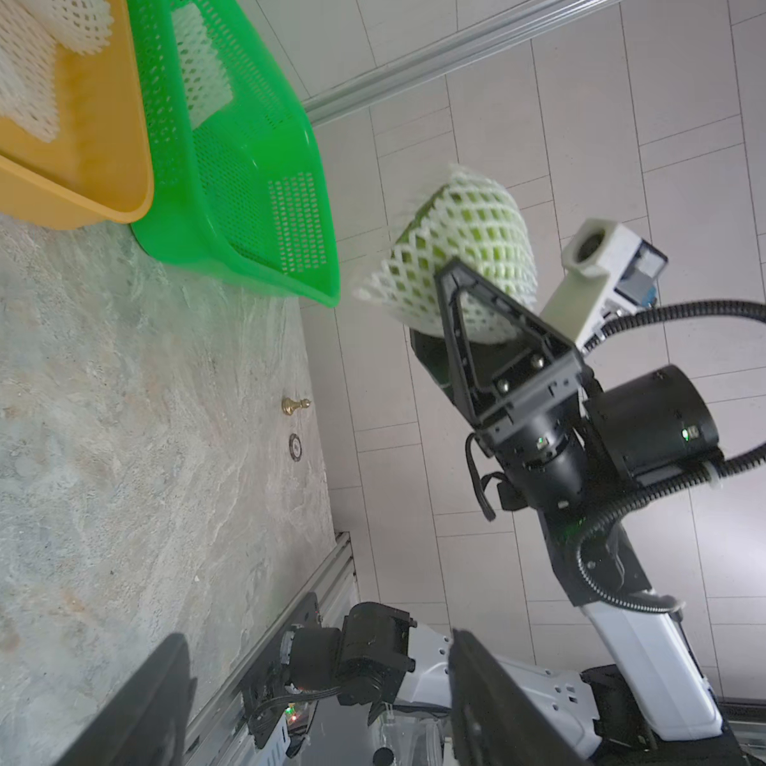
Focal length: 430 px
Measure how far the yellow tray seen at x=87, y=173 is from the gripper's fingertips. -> The fingertips are 341 mm from the yellow tray seen at x=87, y=173.
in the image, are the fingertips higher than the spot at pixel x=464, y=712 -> Yes.
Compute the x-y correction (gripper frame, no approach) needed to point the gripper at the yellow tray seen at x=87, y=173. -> To center the yellow tray seen at x=87, y=173 on the tool axis, the gripper moves 169 mm left and 86 mm up.
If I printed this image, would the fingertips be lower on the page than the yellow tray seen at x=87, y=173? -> Yes.
